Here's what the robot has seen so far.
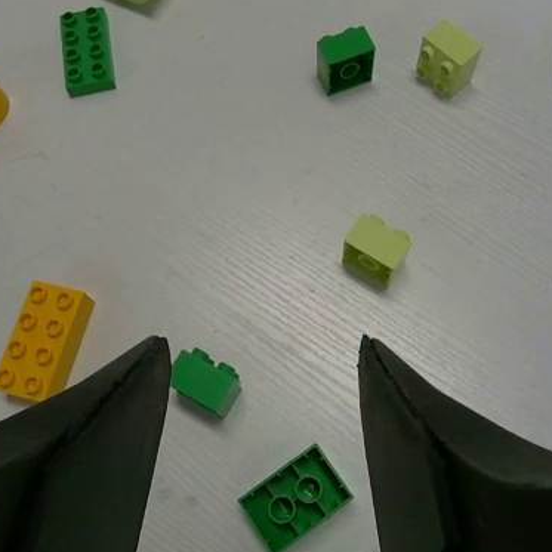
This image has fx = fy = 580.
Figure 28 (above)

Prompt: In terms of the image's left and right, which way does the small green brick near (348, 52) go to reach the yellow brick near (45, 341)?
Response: left

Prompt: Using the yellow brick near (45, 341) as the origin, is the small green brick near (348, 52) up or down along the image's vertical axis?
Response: up

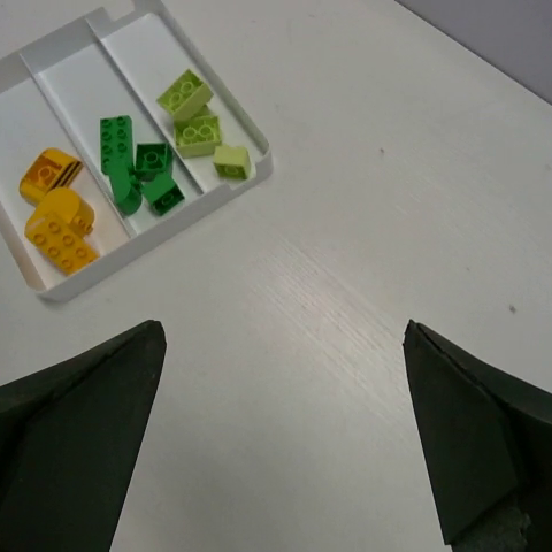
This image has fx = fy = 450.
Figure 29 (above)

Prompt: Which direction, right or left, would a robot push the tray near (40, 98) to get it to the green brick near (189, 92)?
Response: right

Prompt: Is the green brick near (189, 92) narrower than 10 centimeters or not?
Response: yes

